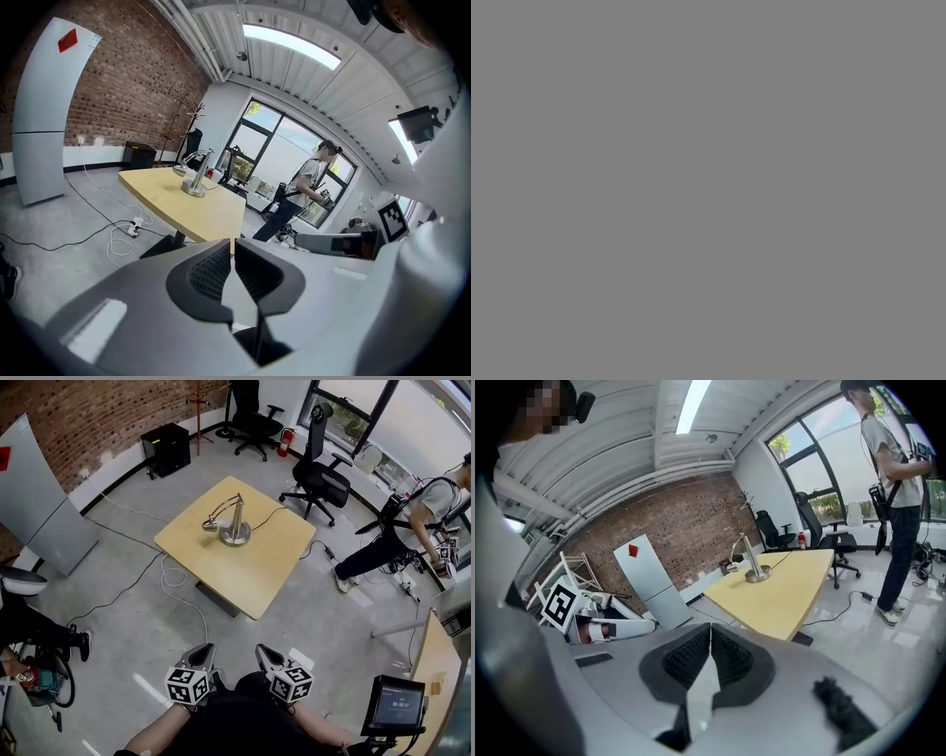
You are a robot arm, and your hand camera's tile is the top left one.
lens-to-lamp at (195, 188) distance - 0.6 m.
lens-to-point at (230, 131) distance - 2.6 m.
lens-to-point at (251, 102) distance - 2.5 m.
